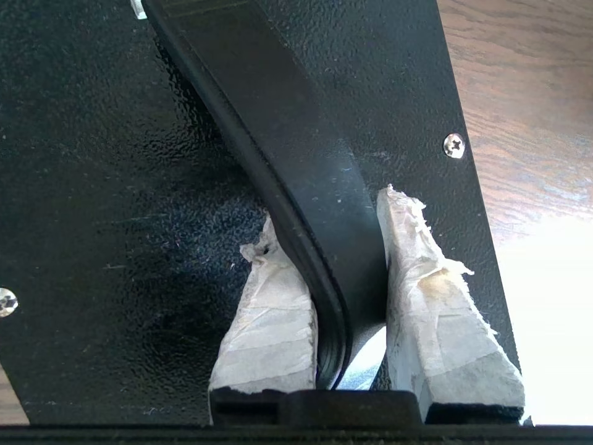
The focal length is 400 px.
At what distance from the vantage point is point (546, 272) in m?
0.529

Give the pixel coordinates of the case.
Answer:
[67,154]

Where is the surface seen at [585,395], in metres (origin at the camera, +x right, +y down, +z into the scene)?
(0.435, 0.261, 0.579)

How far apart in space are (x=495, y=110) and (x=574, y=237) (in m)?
0.216

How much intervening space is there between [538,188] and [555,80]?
135mm

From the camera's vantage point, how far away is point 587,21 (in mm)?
476

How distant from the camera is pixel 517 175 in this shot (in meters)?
0.498

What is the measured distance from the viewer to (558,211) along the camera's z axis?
520 millimetres

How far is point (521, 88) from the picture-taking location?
0.477 m

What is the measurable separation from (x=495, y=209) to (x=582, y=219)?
0.468 ft

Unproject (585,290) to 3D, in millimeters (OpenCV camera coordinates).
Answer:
(410, 97, 547)

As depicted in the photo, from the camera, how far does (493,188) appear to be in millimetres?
492

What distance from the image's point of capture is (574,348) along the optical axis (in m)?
0.560

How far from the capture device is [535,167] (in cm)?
50.1

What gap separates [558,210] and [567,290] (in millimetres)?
117
